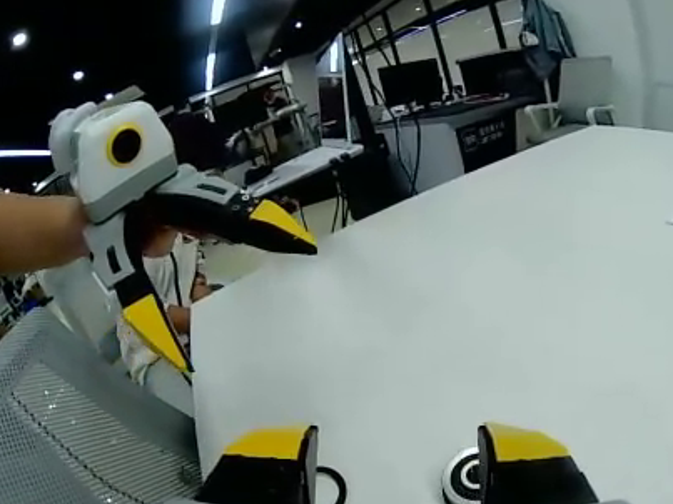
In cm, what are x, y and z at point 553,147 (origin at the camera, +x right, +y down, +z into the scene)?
(51.5, -26.1, 71.4)

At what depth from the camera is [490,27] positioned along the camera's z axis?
9.623ft

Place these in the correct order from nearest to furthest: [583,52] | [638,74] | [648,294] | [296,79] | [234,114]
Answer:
[648,294] → [638,74] → [583,52] → [234,114] → [296,79]

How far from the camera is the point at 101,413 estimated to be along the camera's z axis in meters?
0.227

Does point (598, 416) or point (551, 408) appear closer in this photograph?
point (598, 416)

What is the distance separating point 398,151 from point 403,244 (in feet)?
6.727

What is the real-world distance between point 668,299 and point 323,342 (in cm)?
33.7

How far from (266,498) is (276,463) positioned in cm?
1.4

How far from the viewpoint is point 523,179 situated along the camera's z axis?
1.908 ft

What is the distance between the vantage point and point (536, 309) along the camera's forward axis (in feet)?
0.903

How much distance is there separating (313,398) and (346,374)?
0.036 metres

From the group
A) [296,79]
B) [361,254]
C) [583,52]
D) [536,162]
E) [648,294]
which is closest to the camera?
[648,294]

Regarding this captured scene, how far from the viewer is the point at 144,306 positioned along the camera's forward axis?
170 mm

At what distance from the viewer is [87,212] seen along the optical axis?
0.196m

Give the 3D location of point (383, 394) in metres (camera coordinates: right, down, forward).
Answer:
(0.034, 0.111, 0.258)

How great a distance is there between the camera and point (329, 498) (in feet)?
0.618

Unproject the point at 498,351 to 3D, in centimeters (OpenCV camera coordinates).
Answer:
(12.7, 7.9, 25.1)

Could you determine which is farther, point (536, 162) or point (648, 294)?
point (536, 162)

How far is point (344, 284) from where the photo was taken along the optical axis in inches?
17.54

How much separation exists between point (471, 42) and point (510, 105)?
1.986 meters

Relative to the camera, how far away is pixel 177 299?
95.0cm

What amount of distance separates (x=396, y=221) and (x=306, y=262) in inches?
6.55

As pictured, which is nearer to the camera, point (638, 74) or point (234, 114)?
point (638, 74)
